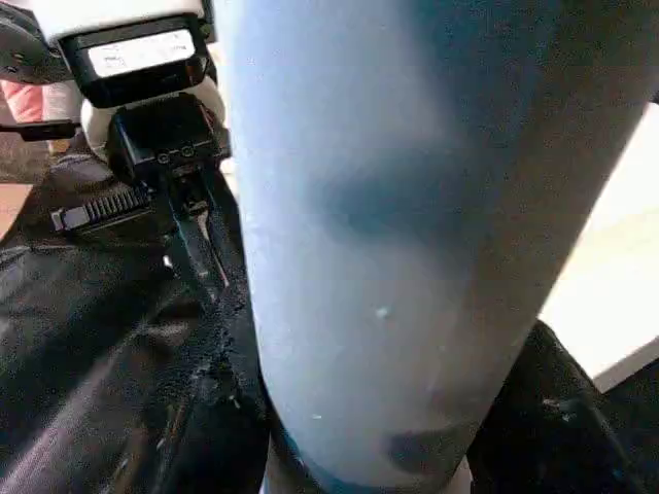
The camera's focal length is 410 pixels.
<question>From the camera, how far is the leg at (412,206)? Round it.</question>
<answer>approx. 5 cm</answer>
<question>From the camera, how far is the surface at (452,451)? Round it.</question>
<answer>approx. 7 cm</answer>
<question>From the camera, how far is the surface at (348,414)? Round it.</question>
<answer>approx. 6 cm</answer>
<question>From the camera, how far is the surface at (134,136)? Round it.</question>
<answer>approx. 18 cm</answer>
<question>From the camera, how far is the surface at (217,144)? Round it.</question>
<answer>approx. 19 cm</answer>
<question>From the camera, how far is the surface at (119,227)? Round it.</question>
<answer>approx. 22 cm</answer>
